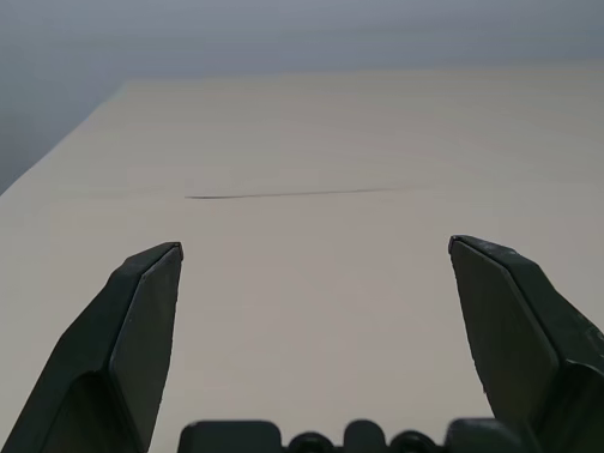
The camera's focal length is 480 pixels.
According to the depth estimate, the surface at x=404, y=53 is 91 cm from the camera.
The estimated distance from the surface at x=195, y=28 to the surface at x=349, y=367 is 85 cm.
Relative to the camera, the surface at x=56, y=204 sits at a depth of 42 cm.
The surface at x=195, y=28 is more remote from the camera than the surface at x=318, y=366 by 68 cm.
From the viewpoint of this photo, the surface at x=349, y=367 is 24 cm away.
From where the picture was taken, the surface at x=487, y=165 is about 48 cm away.
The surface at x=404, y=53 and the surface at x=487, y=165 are 50 cm apart.
